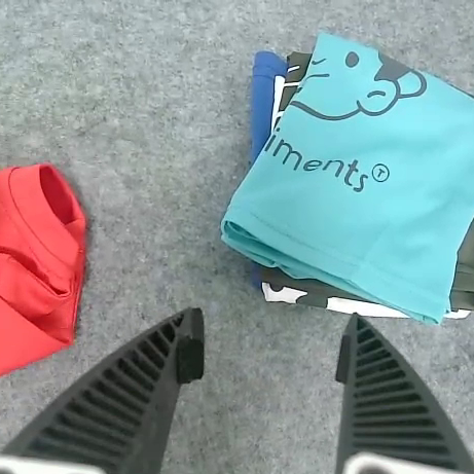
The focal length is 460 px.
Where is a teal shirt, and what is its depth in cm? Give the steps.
Pixel: (359, 197)
Opposite edges: (270, 138), (472, 216)
Size in pixels = √((472 - 270)² + (216 - 138)²) = 217 px
Actual size ≈ 13.3 cm
Distance = focal length × actual size / size in pixels = 460 × 13.3 / 217 = 28.2 cm
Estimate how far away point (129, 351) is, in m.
0.110
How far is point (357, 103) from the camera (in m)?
0.307
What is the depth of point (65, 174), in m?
0.313
